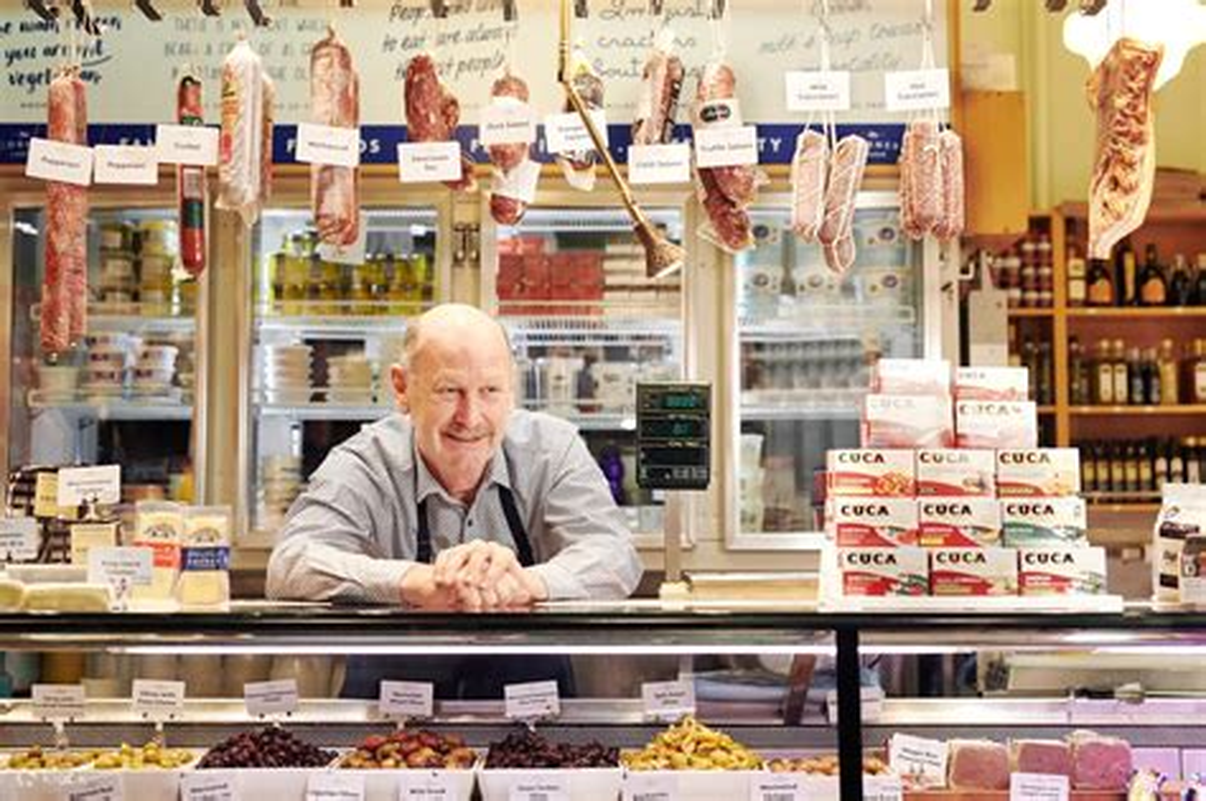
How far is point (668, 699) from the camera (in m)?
2.756
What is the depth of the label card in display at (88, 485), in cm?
278.3
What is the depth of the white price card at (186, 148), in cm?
324.4
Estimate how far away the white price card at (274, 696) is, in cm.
270.1
